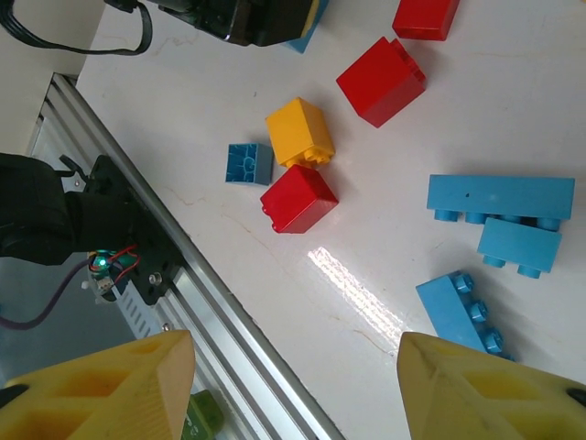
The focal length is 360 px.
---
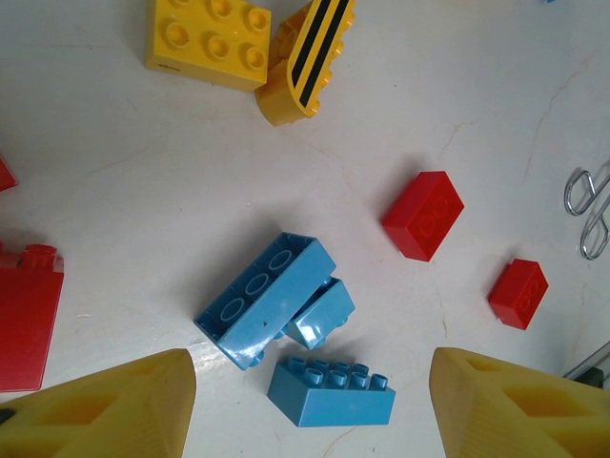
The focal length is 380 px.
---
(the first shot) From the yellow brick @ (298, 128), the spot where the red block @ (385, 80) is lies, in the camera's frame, 5.2 cm to the right, 2.0 cm up and 3.4 cm back.
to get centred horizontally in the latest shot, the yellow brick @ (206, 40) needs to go right.
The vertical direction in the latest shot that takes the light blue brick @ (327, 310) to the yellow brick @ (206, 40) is up.
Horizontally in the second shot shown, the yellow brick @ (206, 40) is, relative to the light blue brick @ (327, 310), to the left.
